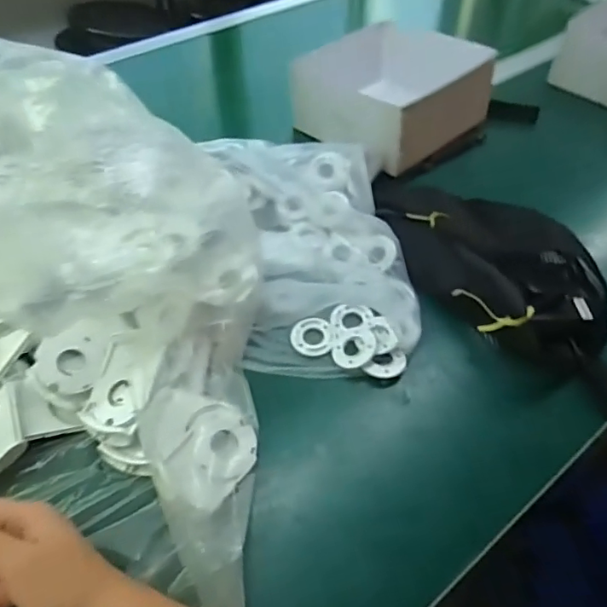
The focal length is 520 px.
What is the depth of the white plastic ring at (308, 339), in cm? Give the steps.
Endpoints: (289, 337), (333, 337)
Real size: about 4.3 cm
Size in pixels = 333 - 289 = 44 px
Depth = focal length * real size / size in pixels = 520 * 4.3 / 44 = 50.8 cm
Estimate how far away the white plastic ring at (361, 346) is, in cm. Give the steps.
Endpoints: (331, 349), (376, 348)
Real size: about 4.3 cm
Size in pixels = sqrt((376 - 331)^2 + (349 - 348)^2) = 45 px
Depth = focal length * real size / size in pixels = 520 * 4.3 / 45 = 49.7 cm
